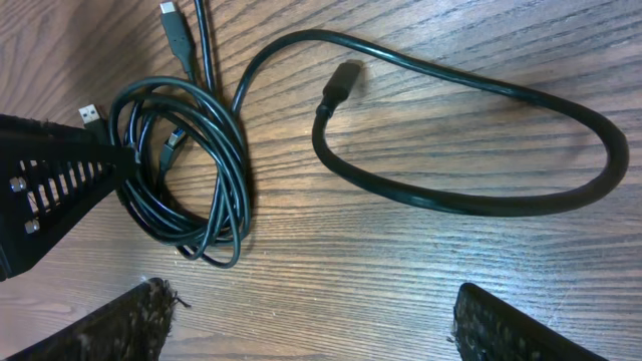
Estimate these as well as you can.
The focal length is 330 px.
camera-to-point 461,239 distance (millimeters) ... 159
measured depth of point 155,216 (millimeters) ... 239
camera range to point 29,214 (millimeters) ... 150
farther from viewpoint point 381,164 vs point 625,109 ... point 381,164
